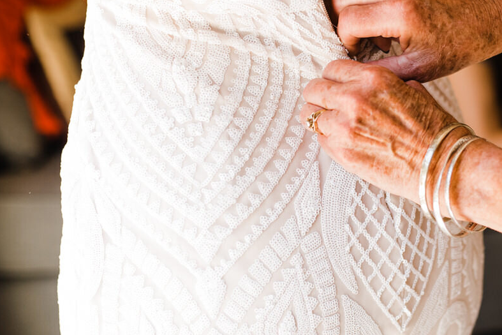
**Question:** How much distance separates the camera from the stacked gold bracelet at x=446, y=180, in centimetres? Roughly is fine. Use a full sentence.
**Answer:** The range from the camera to the stacked gold bracelet at x=446, y=180 is 56 centimetres.

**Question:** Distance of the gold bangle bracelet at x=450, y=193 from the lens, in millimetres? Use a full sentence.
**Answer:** The gold bangle bracelet at x=450, y=193 sits 557 millimetres from the camera.

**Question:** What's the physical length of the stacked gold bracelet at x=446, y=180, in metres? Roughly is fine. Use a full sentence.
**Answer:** Tip to tip, the stacked gold bracelet at x=446, y=180 measures about 0.06 metres.

